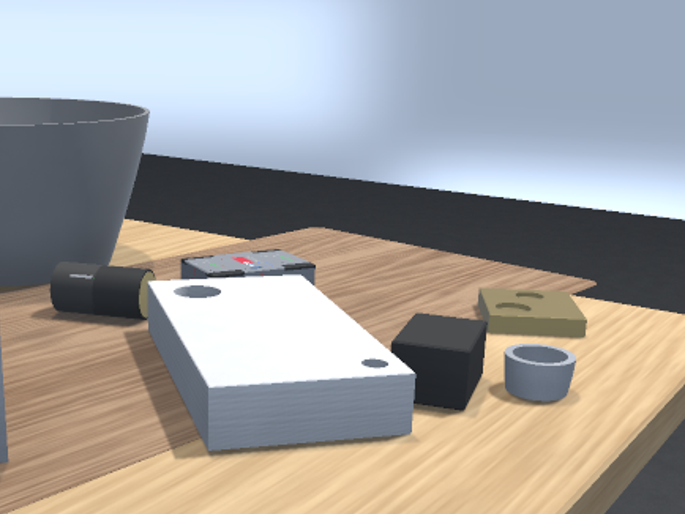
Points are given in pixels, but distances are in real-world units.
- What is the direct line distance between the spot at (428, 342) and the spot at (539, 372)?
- 2.4 inches
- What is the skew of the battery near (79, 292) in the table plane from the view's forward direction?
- 80°
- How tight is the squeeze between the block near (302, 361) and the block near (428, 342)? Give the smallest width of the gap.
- 0.2 inches
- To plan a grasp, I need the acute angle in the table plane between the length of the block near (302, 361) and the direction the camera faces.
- 19°
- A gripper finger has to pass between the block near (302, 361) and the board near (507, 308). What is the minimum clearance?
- 4.4 inches
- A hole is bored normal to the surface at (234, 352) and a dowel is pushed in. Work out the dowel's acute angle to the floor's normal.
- 0°
